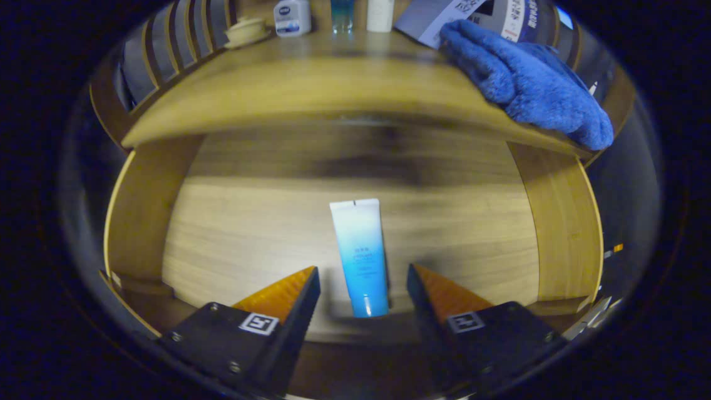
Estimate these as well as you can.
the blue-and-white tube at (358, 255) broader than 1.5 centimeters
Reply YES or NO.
YES
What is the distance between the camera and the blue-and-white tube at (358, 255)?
approx. 16.1 centimeters
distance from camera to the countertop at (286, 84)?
approx. 13.1 centimeters
